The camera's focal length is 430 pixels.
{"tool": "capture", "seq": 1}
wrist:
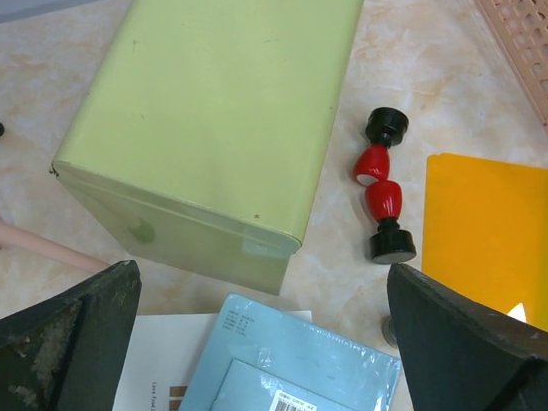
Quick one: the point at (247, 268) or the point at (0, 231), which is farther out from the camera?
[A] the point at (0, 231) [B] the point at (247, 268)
[B]

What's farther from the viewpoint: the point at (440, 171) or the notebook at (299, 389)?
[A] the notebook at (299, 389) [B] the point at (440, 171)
[B]

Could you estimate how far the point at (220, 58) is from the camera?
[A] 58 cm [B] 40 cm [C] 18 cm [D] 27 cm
[D]

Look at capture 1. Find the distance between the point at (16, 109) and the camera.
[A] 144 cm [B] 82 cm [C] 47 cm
[C]

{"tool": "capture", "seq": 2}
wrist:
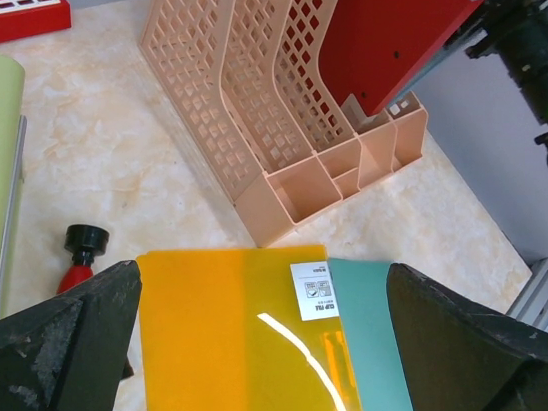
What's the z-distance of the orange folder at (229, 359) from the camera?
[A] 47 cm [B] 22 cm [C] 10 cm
[A]

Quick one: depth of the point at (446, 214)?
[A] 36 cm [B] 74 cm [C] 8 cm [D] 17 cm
[B]

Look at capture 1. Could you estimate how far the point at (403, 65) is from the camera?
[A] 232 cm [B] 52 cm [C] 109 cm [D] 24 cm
[B]

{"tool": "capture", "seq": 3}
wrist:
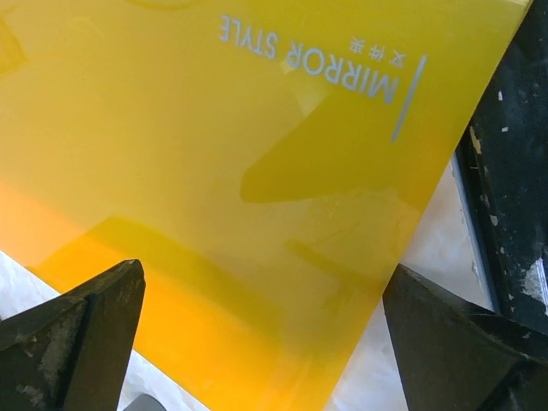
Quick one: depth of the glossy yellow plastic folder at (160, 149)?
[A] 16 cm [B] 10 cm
[A]

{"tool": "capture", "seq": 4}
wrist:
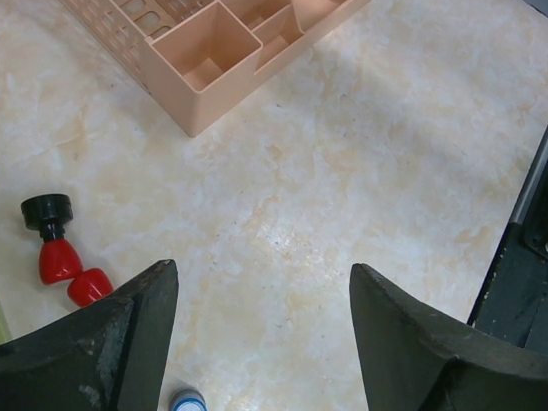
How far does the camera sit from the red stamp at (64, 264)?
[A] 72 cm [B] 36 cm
[B]

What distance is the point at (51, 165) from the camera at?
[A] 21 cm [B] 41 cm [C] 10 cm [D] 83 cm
[B]

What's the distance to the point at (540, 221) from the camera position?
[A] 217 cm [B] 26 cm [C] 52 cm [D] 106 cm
[C]

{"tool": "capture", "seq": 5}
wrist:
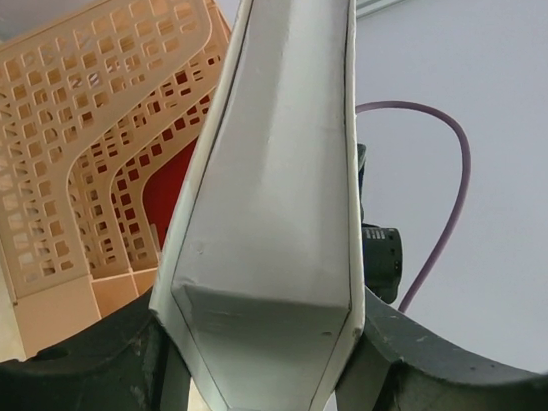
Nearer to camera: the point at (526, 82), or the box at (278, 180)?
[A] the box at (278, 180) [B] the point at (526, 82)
[A]

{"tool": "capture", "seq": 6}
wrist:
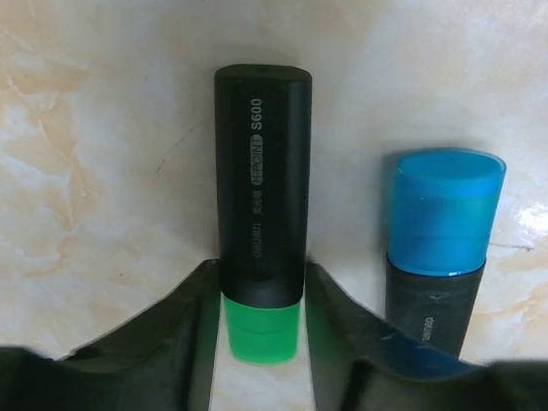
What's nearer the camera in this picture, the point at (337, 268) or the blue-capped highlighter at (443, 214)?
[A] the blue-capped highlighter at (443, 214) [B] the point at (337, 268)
[A]

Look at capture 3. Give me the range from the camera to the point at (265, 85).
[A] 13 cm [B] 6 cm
[A]

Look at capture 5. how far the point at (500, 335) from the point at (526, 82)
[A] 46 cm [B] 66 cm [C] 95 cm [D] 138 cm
[A]

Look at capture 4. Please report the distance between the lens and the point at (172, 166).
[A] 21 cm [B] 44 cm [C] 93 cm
[B]

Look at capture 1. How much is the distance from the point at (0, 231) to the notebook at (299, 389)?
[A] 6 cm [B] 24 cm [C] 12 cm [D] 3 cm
[B]

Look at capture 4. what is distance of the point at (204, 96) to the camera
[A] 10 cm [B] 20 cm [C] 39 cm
[C]

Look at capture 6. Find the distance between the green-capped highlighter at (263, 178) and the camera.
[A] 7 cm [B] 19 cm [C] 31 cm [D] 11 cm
[D]

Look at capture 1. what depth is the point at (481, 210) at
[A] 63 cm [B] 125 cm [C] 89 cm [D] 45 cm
[D]

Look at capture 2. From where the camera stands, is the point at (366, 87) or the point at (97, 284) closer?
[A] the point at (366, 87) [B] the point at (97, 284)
[B]

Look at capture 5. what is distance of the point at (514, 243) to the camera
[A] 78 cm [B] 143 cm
[A]

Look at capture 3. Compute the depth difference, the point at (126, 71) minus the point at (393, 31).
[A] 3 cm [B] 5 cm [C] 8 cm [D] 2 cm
[B]

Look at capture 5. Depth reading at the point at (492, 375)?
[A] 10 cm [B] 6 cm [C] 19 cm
[B]

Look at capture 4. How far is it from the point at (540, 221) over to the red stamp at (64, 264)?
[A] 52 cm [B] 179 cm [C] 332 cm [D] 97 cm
[A]

